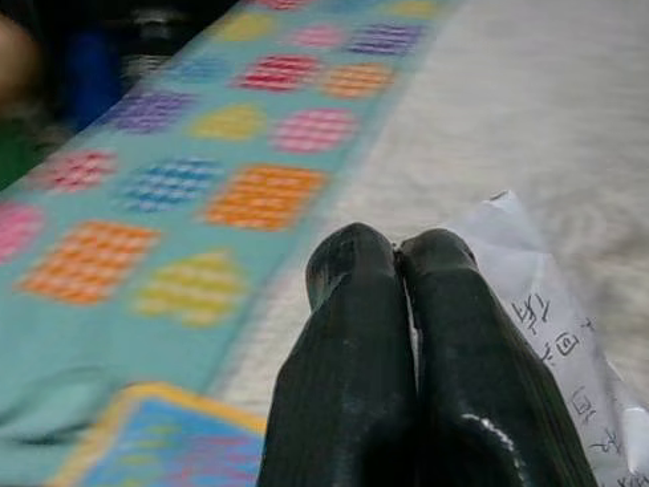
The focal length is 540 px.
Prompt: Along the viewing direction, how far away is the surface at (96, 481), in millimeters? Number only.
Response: 457

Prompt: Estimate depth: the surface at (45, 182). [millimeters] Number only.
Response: 833

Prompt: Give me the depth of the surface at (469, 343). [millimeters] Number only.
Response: 64

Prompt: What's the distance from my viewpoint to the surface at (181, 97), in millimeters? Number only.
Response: 974

